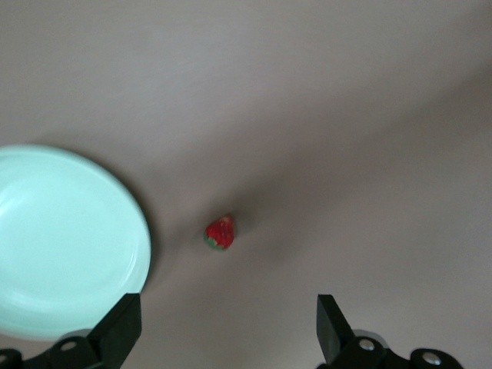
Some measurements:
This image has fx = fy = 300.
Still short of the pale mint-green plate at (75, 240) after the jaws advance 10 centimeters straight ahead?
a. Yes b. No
a. Yes

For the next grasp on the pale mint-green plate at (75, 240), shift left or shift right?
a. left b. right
a. left

